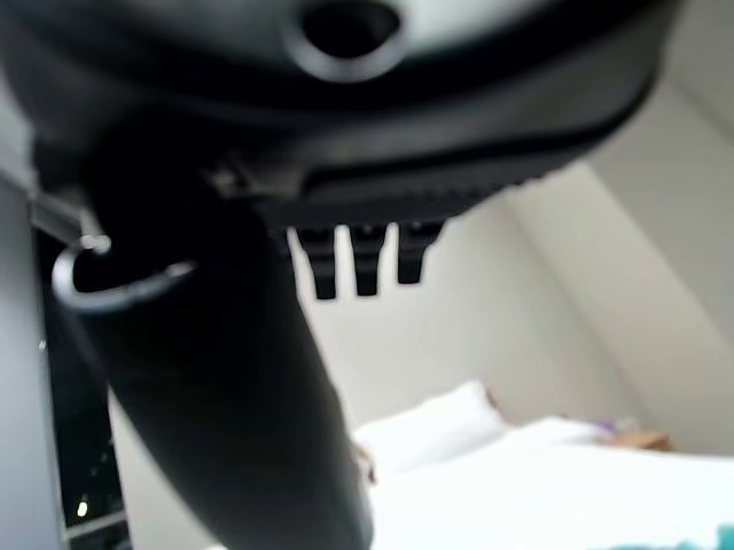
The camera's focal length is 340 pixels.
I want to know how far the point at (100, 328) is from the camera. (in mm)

52

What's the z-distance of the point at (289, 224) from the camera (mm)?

73

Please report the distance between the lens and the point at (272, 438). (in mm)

66

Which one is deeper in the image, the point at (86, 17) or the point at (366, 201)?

point at (366, 201)

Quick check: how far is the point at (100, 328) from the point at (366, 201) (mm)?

48

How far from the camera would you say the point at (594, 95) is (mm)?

52

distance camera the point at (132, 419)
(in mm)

62

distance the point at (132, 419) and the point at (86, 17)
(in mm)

61

